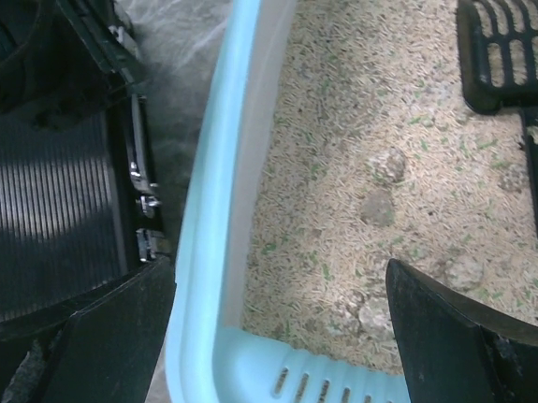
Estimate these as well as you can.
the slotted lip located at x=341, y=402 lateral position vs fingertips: 3.5 cm to the right
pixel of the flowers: not in this picture
